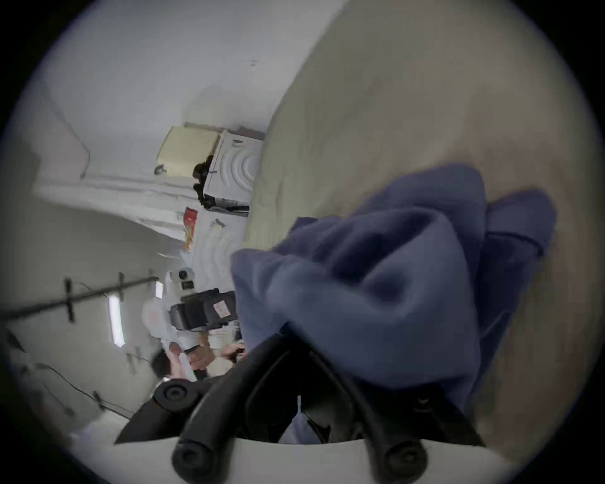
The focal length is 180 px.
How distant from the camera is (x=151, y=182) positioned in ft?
5.14

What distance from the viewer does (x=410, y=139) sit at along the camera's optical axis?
0.08 m

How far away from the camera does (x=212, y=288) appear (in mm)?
1029

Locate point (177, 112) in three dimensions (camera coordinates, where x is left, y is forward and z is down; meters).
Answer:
(1.038, 0.987, -1.075)

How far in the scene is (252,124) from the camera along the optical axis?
3.968 ft

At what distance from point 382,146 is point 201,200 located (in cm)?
132.6

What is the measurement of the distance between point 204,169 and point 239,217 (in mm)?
443

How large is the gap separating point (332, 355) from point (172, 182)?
7.727 ft

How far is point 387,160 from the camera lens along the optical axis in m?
0.10

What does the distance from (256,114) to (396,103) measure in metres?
1.39

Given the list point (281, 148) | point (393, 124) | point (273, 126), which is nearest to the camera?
point (393, 124)

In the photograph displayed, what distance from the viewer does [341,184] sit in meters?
0.15

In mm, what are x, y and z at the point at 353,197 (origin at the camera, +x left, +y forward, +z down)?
(-39, 131, -34)

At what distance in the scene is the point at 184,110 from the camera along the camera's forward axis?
0.97m

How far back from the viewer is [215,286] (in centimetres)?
103.6

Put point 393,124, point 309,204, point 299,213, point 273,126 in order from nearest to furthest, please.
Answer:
point 393,124, point 309,204, point 299,213, point 273,126

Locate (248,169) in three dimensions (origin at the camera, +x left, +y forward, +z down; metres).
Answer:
(0.388, 1.191, -0.527)

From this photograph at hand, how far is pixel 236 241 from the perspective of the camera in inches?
43.84

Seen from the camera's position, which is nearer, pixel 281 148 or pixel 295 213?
pixel 295 213

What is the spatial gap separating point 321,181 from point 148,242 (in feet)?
14.75

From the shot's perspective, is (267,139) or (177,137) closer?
(267,139)

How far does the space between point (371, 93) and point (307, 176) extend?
0.421 ft

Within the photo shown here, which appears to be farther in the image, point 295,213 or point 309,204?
point 295,213
